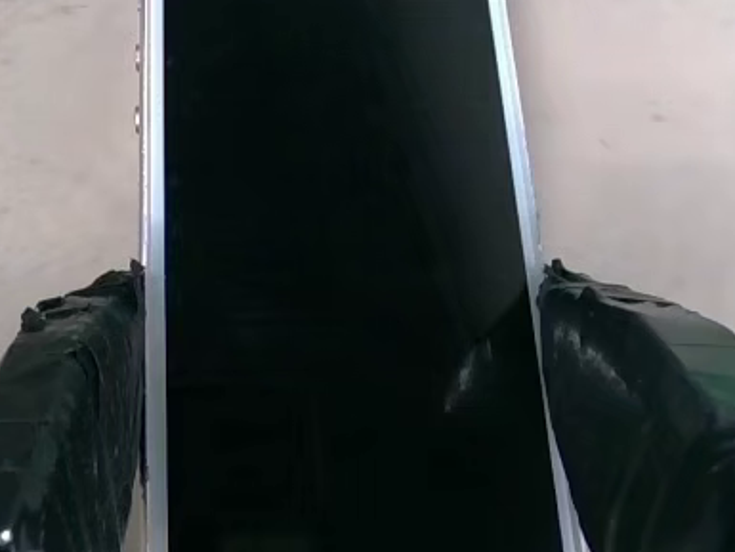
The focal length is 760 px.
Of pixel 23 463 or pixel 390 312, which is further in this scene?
pixel 390 312

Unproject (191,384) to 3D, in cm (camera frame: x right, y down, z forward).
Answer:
(-2.2, 1.4, 9.5)

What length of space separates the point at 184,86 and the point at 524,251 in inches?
2.10

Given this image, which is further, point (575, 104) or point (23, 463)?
point (575, 104)

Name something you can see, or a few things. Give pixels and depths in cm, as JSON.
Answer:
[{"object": "white smartphone", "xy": [342, 266], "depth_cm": 10.3}]

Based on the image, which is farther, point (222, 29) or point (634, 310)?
point (222, 29)

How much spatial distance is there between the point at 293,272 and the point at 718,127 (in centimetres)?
8.1

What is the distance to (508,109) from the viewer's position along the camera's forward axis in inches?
4.55

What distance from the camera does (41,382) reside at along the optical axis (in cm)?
6.6

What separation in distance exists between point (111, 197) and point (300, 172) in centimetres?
3.0

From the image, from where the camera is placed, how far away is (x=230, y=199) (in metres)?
0.10

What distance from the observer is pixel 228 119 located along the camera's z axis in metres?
0.11

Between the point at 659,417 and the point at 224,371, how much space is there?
5.0 centimetres

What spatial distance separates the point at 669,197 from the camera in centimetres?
13.0

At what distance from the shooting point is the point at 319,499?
0.309 feet

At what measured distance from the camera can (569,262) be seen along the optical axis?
12.3cm

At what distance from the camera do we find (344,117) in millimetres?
109

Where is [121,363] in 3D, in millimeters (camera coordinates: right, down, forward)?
(-27, 10, 82)
